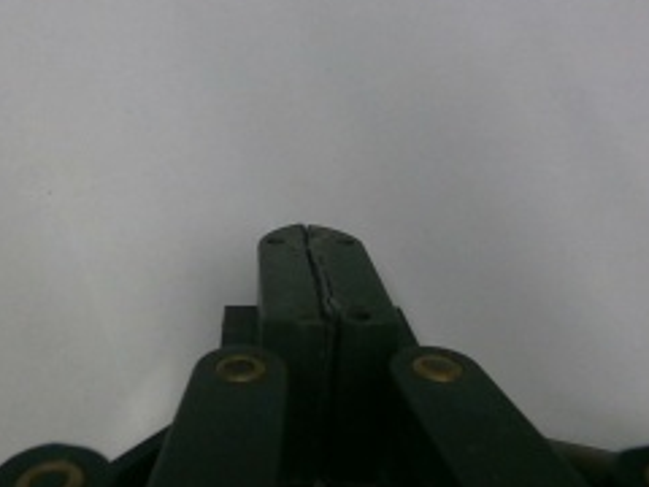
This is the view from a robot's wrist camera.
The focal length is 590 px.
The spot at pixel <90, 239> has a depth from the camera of 11.4 cm.
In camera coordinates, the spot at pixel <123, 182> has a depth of 11.7 cm.
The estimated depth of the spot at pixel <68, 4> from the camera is 12.3 cm.
